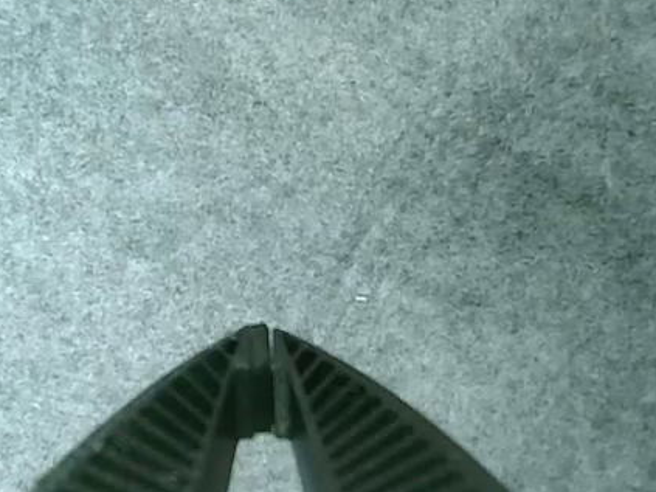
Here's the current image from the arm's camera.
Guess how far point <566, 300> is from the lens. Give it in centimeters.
21.1 cm

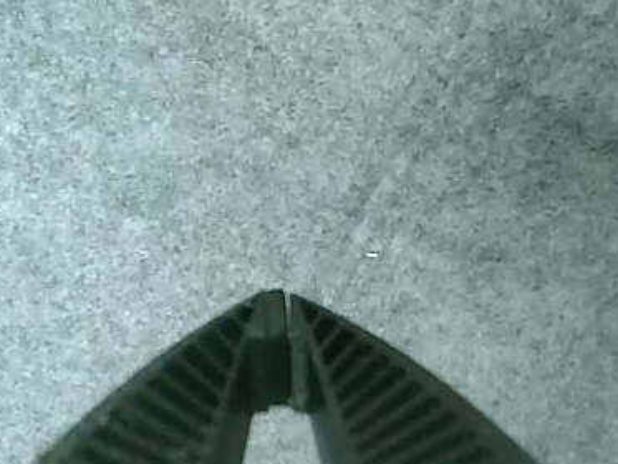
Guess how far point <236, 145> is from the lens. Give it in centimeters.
20.8 cm

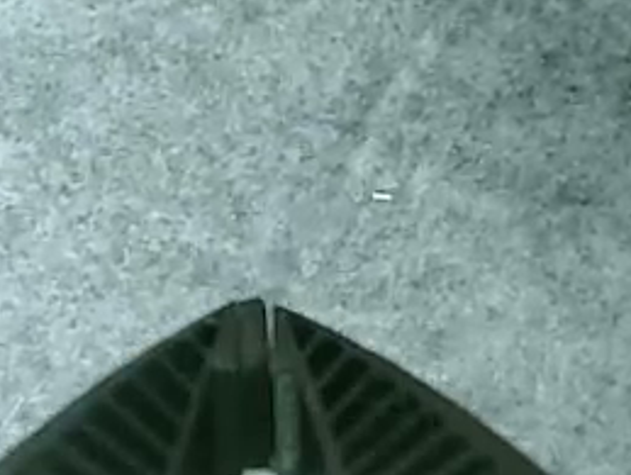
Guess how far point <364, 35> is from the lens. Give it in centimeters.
18.4 cm

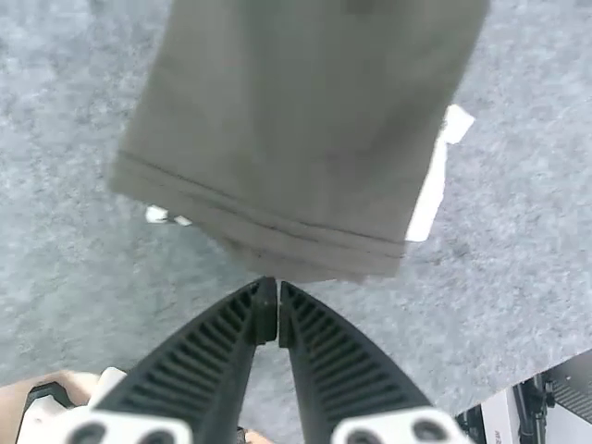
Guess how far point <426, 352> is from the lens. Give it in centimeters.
29.8 cm

